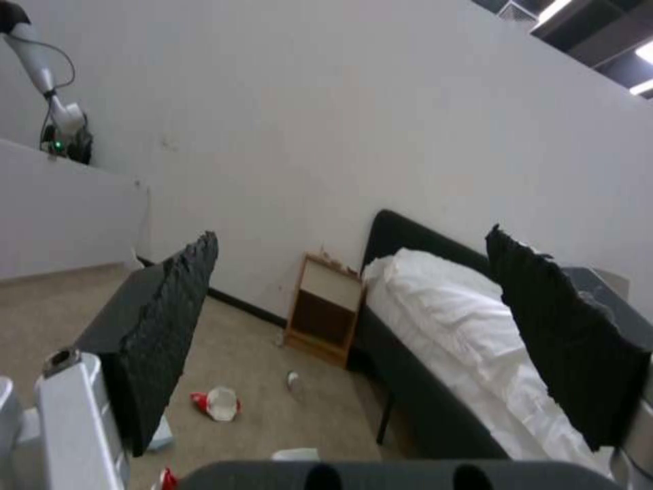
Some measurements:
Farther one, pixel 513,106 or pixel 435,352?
pixel 513,106
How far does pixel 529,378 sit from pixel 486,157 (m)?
1.97
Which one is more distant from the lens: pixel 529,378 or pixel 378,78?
pixel 378,78
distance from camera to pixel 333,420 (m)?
1.40
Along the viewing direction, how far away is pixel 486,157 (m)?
2.40
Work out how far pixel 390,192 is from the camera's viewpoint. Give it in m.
2.34
